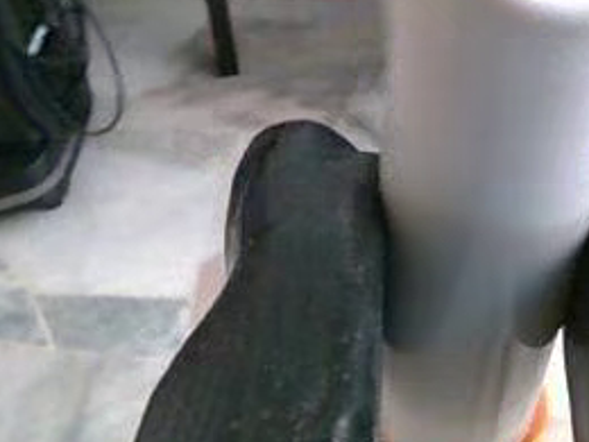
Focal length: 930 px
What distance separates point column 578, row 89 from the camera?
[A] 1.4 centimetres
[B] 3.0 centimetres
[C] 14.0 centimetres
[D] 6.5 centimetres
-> D
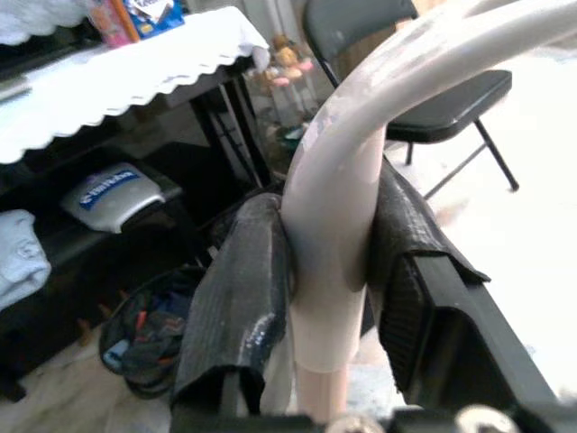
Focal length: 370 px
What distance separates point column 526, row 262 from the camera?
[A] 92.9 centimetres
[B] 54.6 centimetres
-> A
